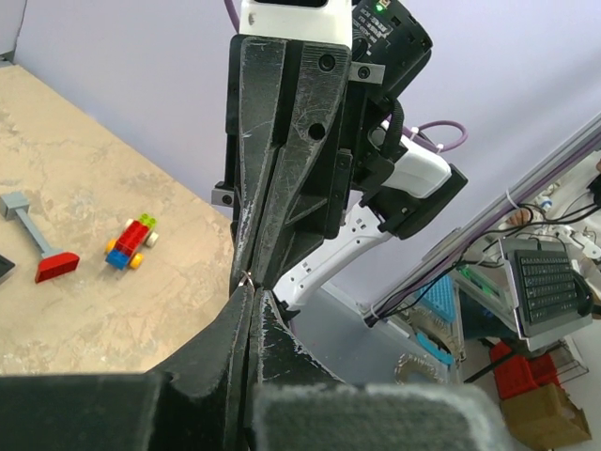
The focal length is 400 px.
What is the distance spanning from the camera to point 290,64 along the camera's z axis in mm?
189

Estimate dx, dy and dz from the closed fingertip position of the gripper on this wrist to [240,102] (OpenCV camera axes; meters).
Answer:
(-0.011, -0.083, 0.042)

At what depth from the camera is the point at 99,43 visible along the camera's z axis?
32.81 inches

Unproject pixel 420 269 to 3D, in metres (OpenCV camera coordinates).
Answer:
(0.258, 0.094, 0.891)

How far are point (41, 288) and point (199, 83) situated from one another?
0.493 meters

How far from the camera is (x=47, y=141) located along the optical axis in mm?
774

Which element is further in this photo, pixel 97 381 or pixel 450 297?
pixel 450 297

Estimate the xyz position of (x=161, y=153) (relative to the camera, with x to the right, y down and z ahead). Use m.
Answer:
(-0.322, -0.167, 0.918)

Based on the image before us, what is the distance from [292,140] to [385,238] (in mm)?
426

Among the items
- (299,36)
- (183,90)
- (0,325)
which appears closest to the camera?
(299,36)

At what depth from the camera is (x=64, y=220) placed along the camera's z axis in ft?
2.226

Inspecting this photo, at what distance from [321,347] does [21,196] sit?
612 millimetres

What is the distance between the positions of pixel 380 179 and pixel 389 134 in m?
0.038

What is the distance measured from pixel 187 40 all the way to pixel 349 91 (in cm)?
69.3

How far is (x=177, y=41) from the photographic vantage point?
0.795 m

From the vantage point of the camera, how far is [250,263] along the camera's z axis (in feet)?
0.535

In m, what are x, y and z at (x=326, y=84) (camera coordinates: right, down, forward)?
(0.012, -0.065, 0.186)

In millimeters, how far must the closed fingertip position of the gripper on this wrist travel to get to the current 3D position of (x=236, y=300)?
22

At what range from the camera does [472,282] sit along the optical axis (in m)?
1.427

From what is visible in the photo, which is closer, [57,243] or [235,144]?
[235,144]

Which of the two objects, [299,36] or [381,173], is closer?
[299,36]

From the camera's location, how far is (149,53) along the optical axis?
818 millimetres

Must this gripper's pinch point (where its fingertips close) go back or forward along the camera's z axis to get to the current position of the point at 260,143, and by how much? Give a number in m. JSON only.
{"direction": "forward", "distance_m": 0.036}

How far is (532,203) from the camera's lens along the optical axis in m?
0.767

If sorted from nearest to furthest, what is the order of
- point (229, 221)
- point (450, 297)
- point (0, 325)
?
point (0, 325), point (229, 221), point (450, 297)

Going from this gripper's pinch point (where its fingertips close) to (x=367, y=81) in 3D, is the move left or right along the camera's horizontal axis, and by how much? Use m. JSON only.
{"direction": "right", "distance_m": 0.051}

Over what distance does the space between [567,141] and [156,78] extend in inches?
31.05
